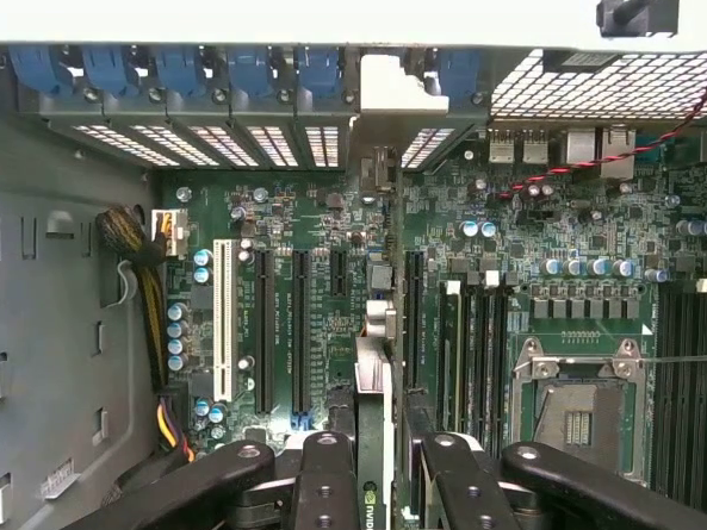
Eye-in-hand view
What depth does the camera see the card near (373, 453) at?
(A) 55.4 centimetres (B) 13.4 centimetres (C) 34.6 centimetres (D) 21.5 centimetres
(B) 13.4 centimetres

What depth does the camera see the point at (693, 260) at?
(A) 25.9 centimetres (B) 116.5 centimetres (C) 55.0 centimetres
(A) 25.9 centimetres

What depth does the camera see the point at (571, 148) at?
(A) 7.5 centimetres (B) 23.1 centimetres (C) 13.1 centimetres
(B) 23.1 centimetres

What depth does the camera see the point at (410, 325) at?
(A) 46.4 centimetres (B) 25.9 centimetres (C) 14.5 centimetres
(B) 25.9 centimetres

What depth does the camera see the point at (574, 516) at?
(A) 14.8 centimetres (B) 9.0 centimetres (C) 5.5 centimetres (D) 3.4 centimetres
(B) 9.0 centimetres

